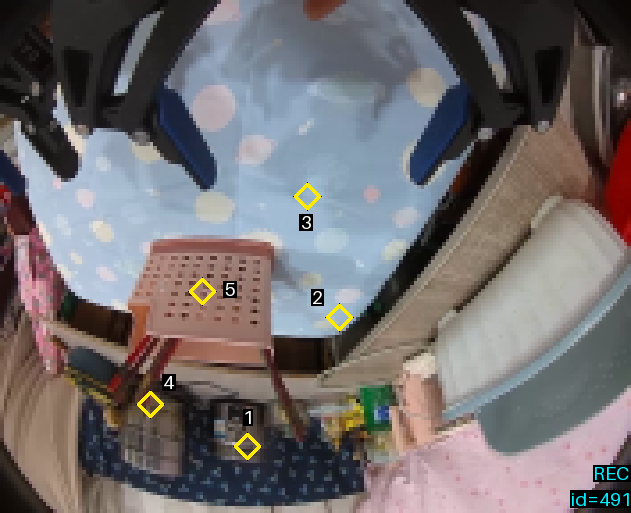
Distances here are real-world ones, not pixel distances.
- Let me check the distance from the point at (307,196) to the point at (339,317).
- 280 mm.
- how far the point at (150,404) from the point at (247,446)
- 382 mm.
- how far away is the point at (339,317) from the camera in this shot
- 472 mm.
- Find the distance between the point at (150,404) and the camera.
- 580 mm.
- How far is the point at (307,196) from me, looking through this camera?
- 275 mm.
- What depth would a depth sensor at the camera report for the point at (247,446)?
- 669 mm.
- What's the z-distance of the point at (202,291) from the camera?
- 247 mm.
